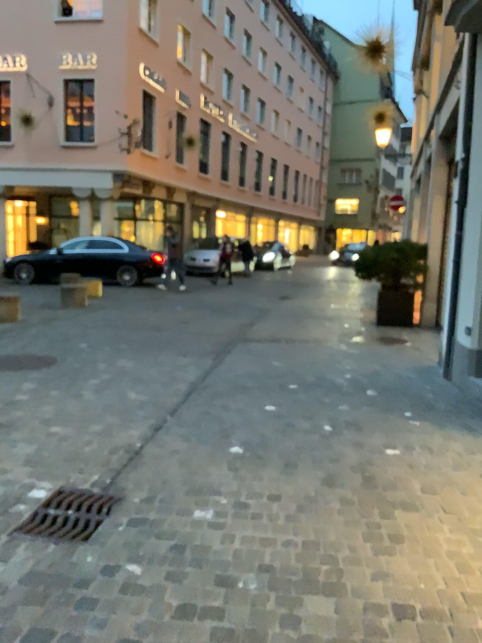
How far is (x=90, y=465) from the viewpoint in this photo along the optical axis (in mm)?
3227

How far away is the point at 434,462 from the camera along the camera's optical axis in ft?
10.8

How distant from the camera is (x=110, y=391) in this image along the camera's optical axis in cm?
465

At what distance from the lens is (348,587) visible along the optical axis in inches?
82.0

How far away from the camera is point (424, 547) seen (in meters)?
2.38

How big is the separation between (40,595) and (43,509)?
71cm

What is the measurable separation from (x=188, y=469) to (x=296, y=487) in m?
0.65

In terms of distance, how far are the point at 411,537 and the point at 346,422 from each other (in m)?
1.56

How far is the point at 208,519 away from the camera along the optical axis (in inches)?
102

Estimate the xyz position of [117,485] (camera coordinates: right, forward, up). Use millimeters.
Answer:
(-672, 2982, -938)

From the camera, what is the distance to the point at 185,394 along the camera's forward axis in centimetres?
470

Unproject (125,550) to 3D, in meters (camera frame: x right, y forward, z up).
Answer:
(-0.50, 2.35, -1.02)

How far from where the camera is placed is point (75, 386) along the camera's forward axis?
4.71 m

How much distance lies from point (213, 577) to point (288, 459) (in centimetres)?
125

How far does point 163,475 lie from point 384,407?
6.70ft

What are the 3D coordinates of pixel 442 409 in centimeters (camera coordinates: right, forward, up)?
(161, 432, -76)

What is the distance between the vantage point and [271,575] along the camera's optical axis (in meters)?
2.16
